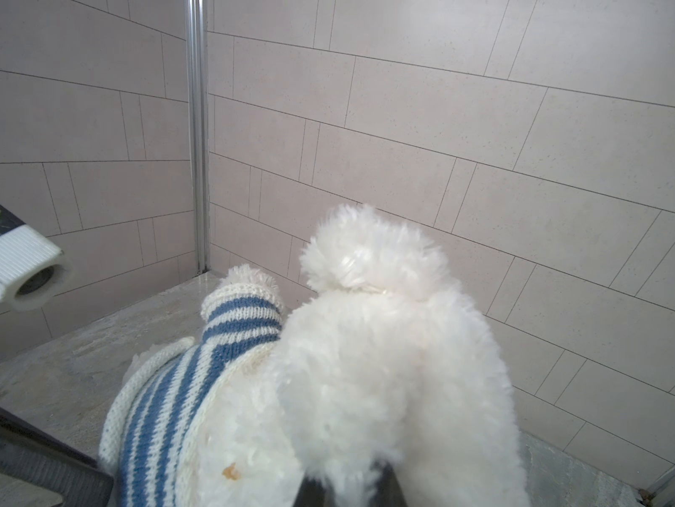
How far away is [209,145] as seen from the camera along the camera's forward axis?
80.1cm

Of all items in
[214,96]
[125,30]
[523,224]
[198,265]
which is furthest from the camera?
[198,265]

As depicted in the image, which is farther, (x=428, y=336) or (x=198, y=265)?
(x=198, y=265)

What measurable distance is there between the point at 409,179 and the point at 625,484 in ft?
2.29

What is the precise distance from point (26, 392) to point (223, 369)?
0.59 meters

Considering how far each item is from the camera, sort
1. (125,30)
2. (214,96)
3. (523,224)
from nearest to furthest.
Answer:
(523,224)
(125,30)
(214,96)

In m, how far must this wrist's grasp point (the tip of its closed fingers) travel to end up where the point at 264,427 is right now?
0.03

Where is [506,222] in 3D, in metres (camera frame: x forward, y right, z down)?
(0.526, 0.316, -0.051)

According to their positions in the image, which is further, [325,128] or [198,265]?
[198,265]

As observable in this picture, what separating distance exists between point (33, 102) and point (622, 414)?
1192mm

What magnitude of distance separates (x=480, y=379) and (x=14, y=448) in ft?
0.57

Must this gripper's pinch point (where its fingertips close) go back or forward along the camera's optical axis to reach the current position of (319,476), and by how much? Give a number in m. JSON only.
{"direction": "back", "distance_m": 0.027}

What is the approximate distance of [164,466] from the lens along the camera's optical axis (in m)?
0.12

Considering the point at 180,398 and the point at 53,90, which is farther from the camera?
the point at 53,90

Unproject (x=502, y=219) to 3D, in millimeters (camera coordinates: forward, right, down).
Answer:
(528, 309, -58)

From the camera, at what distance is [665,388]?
471 millimetres

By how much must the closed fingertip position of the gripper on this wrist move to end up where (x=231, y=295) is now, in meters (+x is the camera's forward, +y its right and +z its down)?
(0.085, -0.066, -0.032)

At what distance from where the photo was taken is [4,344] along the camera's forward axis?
55.7 cm

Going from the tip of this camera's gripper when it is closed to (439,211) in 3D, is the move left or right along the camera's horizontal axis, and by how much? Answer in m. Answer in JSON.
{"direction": "right", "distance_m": 0.206}

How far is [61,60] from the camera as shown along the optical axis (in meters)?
0.54

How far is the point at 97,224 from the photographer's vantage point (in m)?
0.65

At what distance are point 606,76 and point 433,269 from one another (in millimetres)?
546

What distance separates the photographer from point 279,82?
0.66 meters

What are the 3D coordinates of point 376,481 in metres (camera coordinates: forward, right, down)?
(0.063, 0.009, 0.049)

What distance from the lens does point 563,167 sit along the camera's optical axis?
47.0cm

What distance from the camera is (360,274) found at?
8.9 cm

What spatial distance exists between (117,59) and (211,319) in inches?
27.63
